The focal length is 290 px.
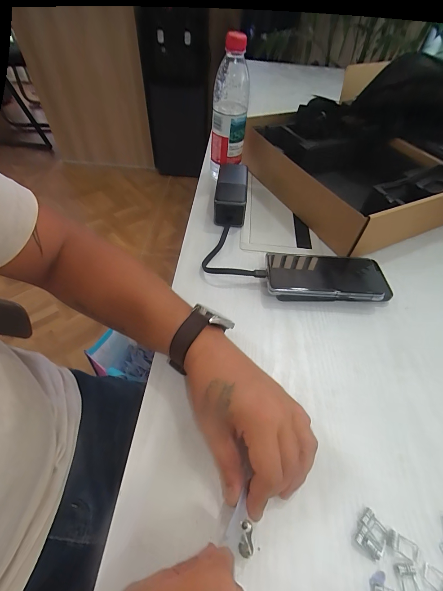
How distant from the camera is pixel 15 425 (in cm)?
29.2

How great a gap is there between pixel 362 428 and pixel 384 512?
71 millimetres

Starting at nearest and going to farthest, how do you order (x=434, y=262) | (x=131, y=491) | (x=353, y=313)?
(x=131, y=491) → (x=353, y=313) → (x=434, y=262)

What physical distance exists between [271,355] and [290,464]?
0.12m

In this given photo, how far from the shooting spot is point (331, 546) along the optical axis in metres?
0.24

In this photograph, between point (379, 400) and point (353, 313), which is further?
point (353, 313)

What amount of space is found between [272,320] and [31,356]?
345 mm

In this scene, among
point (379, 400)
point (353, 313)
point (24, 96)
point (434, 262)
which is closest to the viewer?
point (379, 400)

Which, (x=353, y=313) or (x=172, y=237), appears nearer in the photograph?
(x=353, y=313)

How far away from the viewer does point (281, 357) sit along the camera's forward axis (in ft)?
1.13

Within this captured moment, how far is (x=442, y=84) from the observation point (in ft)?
1.91

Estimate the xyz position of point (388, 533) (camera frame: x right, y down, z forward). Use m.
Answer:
(0.143, 0.204, 0.249)

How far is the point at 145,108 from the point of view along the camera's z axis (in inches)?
61.07

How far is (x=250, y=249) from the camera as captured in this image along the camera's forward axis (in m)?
0.46

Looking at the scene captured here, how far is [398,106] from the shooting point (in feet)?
1.90

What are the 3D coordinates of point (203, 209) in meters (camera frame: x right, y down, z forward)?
(-0.031, -0.152, 0.515)

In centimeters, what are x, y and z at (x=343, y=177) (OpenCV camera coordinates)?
(25.0, -24.3, 59.9)

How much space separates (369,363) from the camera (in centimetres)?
35.3

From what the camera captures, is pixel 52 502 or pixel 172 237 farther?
pixel 172 237

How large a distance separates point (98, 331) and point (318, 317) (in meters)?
0.99

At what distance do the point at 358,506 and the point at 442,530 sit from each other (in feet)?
0.24

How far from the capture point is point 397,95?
0.55m

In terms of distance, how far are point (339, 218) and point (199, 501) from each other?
1.342 feet
